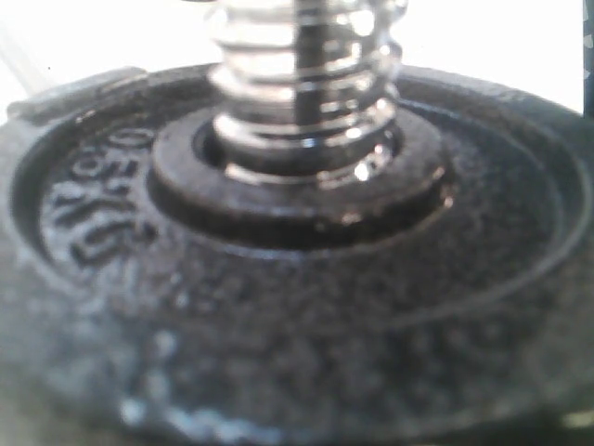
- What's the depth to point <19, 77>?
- 8.7 inches
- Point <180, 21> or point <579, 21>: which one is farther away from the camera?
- point <579, 21>
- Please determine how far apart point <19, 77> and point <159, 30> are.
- 2.8 inches
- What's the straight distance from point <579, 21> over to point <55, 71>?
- 12.8 inches
